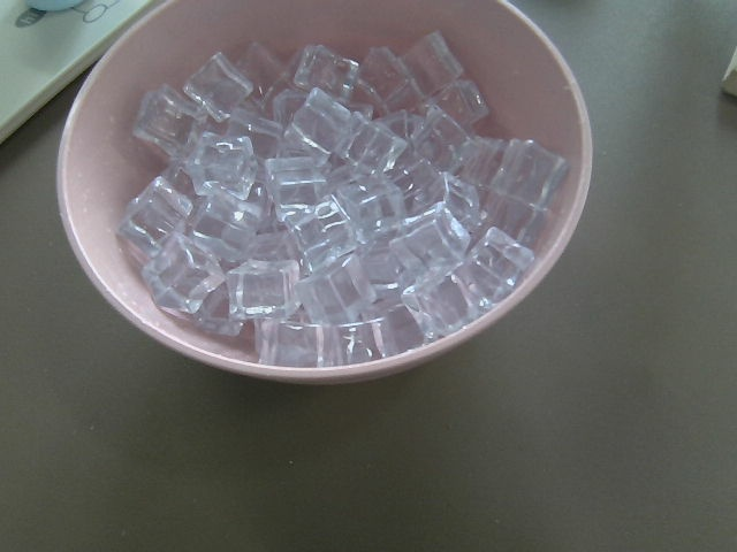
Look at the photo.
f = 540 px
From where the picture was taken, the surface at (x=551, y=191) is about 8.4in away.
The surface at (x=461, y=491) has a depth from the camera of 9.4in.
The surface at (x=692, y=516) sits 9.1in from the camera.
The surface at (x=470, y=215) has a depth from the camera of 9.1in.
